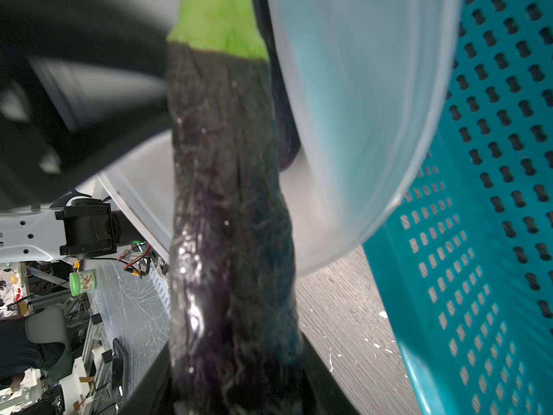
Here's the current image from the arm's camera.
**Question:** Is the point at 507,95 in excess of 30 cm from the lens?
(1) No
(2) Yes
**Answer:** (1)

**Question:** Depth estimate for the point at 95,292, please.
(1) 121.5 cm
(2) 67.8 cm
**Answer:** (2)

**Question:** how far is it the point at 95,292 to the point at 82,269
(1) 47.4 cm
(2) 27.2 cm
(3) 15.6 cm
(4) 8.9 cm
**Answer:** (4)

**Question:** What distance separates the point at 507,110 from the camera?
(1) 15.7 cm
(2) 24.2 cm
**Answer:** (1)

**Question:** Less than 6 cm between the lens and the point at 387,249?
(1) No
(2) Yes
**Answer:** (1)

**Question:** What's the camera depth reading for the point at 490,145?
(1) 16.3 cm
(2) 7.7 cm
(3) 3.6 cm
(4) 34.4 cm
**Answer:** (1)

**Question:** Quick one: depth of the point at 498,51?
(1) 15.8 cm
(2) 10.1 cm
**Answer:** (1)

